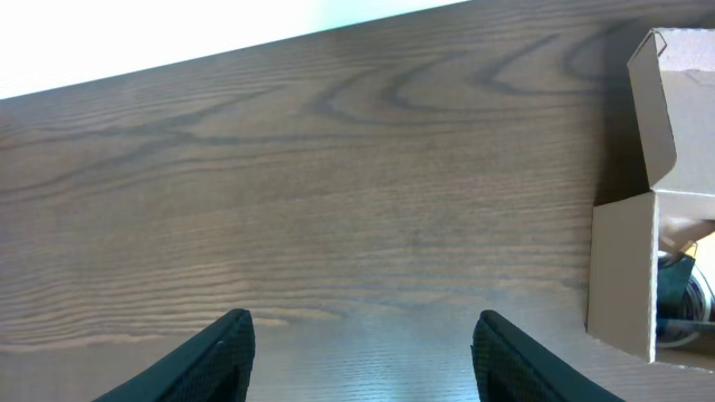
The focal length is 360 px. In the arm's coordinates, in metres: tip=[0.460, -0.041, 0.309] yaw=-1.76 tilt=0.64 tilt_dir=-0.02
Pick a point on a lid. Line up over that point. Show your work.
Lid: pixel (671, 65)
Going straight down, the gripper lands at: (394, 280)
Gap right in the image ≈ 0.262 m
Gap up in the image ≈ 0.202 m
Image right, in the arm's axes = (cos(yaw), sin(yaw)) = (cos(-1.76), sin(-1.76)) = (-0.188, -0.982)
Image up, in the arm's axes = (-sin(yaw), cos(yaw)) = (0.982, -0.188)
Move = gap right * image right + gap up * image up = 0.262 * (-0.188, -0.982) + 0.202 * (0.982, -0.188) = (0.149, -0.295) m
New position = tip + move = (0.460, -0.041) + (0.149, -0.295) = (0.609, -0.336) m
Length of the move = sqrt(0.149^2 + (-0.295)^2) = 0.330 m
Already lined up (within 0.02 m)? 0.330 >= 0.02, so no
